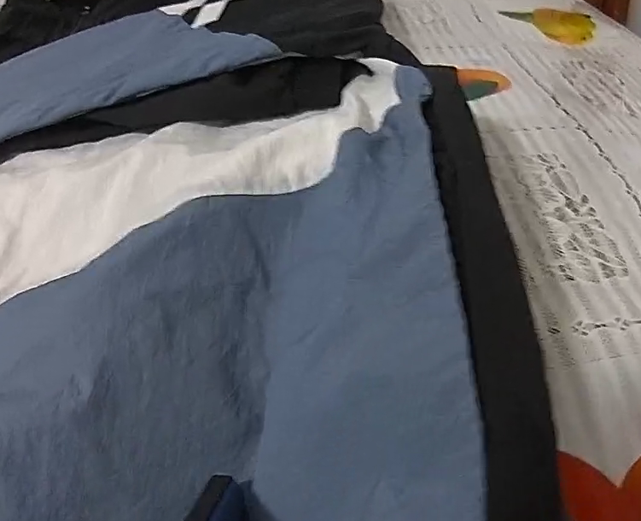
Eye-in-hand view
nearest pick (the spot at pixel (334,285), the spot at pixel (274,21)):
spot at pixel (334,285)
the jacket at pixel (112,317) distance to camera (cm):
14.5
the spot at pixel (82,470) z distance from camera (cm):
11.3
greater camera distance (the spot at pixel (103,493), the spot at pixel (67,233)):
spot at pixel (67,233)
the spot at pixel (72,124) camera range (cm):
27.0
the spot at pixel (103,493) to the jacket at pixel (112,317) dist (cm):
5.3
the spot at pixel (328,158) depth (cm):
19.9
